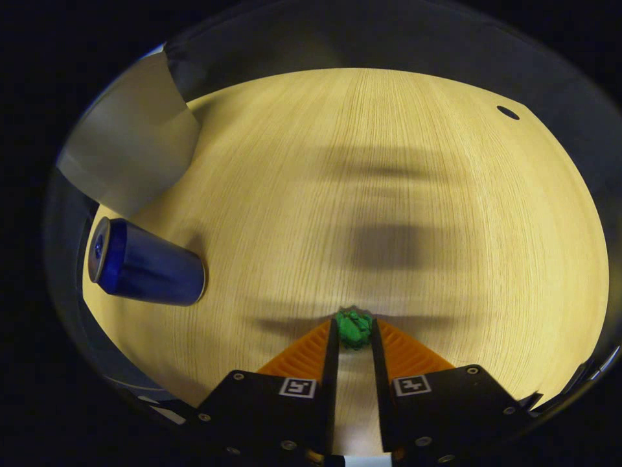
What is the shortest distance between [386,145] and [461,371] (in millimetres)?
259

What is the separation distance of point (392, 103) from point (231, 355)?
1.478 feet

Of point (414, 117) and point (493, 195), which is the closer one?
point (493, 195)

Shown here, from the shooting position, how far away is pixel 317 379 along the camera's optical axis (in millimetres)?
78

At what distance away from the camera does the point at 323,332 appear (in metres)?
0.13

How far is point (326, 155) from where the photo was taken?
0.24 meters

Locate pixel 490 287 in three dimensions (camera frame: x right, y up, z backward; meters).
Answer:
(0.164, -0.058, -0.135)

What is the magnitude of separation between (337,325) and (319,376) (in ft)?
0.21

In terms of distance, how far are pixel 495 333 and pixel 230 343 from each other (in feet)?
0.88

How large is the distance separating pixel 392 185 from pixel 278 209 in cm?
12.5

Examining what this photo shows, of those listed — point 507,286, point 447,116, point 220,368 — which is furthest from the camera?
point 447,116

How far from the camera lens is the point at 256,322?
7.18 inches

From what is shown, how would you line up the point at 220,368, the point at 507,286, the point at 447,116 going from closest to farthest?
the point at 507,286 < the point at 220,368 < the point at 447,116

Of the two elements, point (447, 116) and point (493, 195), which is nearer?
point (493, 195)

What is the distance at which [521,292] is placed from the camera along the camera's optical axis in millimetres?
119

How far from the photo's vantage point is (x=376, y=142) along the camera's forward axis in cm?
22.8

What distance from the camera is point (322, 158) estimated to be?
0.24 meters

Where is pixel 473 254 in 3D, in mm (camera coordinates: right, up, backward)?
(151, -22, -152)

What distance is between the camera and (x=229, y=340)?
0.18 metres

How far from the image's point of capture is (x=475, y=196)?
17.0 cm

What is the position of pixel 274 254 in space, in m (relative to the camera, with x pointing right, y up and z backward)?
(-0.037, -0.023, -0.204)

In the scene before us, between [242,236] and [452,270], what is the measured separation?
0.22 meters
